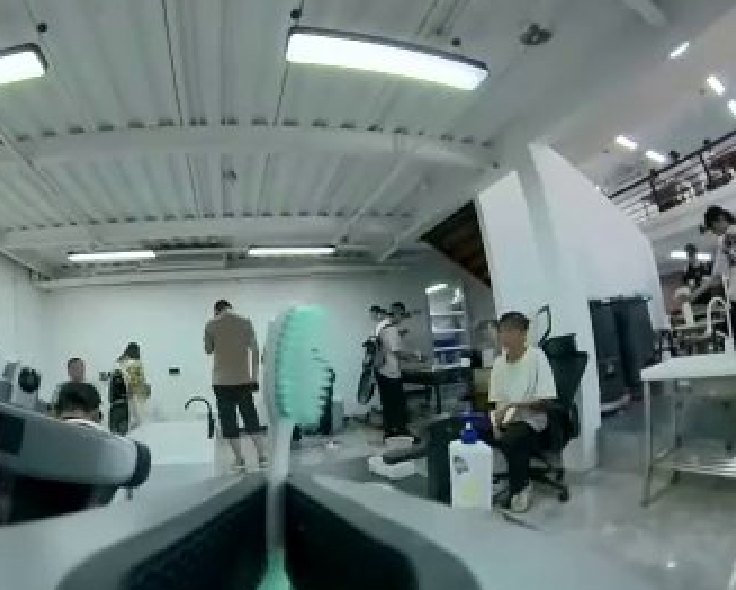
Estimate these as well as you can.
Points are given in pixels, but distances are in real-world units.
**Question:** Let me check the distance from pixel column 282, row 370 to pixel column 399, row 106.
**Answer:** They're about 2.8 metres apart.

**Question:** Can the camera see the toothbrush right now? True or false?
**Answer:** True

